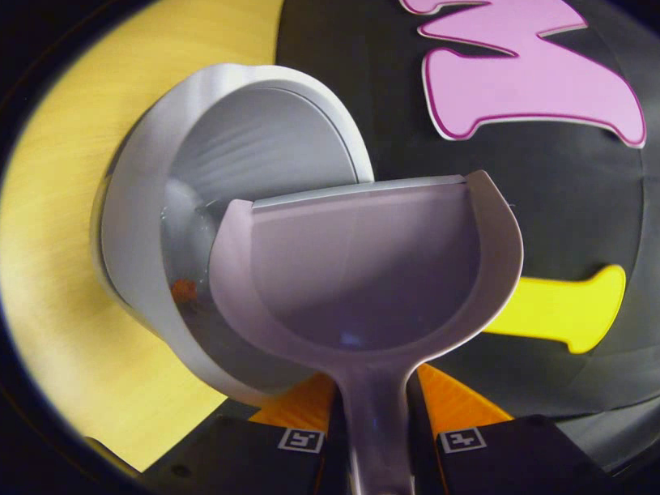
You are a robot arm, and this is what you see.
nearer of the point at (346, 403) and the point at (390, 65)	The point at (346, 403).
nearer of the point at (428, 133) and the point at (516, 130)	The point at (516, 130).
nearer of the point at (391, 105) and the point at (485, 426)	The point at (485, 426).
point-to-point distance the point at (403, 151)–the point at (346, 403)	0.382 m.
